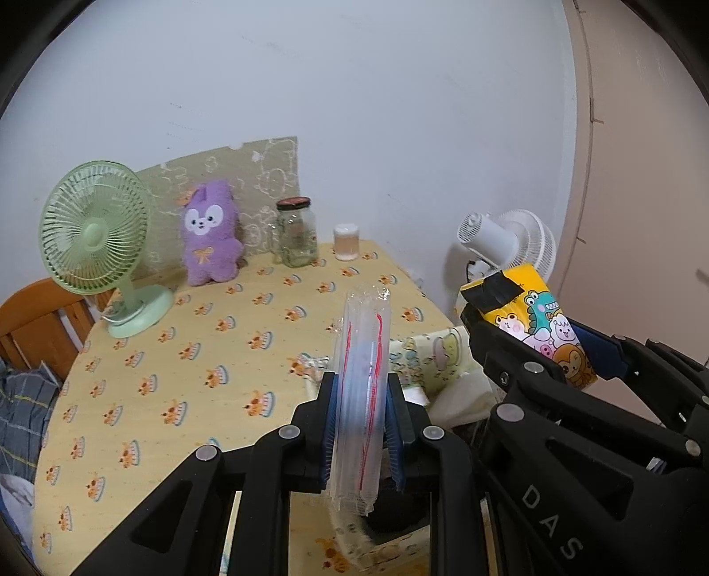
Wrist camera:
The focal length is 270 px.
Input: Checking: how far is point (414, 268) from my camera right now? Roughly is fine.
Output: Depth: 0.81 metres.
Input: From the camera's point of view, which is nearer: point (135, 331) or point (330, 234)?
Output: Point (135, 331) is closer to the camera.
Input: Checking: how far is point (366, 115) from my camera right now? Roughly is fine.
Output: I'd estimate 0.53 metres.
Input: At what distance from the camera does point (561, 316) appear? Roughly is fine.
Output: It's roughly 0.11 metres from the lens.
